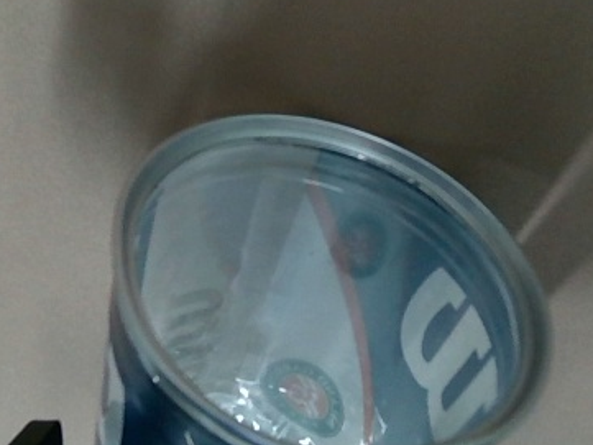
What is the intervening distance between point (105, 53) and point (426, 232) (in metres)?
0.077

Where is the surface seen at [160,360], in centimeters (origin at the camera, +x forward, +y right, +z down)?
(9.0, -1.9, 2.0)

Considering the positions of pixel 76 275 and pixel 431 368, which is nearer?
pixel 431 368

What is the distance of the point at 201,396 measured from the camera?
0.291 feet

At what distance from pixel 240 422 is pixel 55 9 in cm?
9.3

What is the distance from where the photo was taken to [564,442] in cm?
18.8

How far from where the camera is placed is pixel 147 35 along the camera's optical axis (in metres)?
0.130

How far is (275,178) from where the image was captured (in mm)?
132

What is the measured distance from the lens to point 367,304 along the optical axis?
0.469 ft

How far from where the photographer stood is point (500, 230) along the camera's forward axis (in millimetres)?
132

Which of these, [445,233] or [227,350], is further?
[227,350]

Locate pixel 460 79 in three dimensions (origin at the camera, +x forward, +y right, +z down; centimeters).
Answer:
(12.3, 3.2, -2.8)

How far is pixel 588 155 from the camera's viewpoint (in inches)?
5.06

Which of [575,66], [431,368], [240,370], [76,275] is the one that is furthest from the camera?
[76,275]

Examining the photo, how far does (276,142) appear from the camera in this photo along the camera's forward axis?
5.07 inches

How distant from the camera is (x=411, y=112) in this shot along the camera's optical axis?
0.130 metres

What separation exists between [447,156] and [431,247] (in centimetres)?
1.9

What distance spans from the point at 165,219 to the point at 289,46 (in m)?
0.042

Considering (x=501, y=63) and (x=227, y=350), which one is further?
(x=227, y=350)

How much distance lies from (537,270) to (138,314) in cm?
9.7

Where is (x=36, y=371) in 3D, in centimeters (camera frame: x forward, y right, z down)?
(21.6, -8.9, 5.1)

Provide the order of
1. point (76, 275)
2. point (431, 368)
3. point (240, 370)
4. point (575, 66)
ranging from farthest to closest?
point (76, 275) → point (240, 370) → point (431, 368) → point (575, 66)

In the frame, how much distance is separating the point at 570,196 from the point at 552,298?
0.098 ft
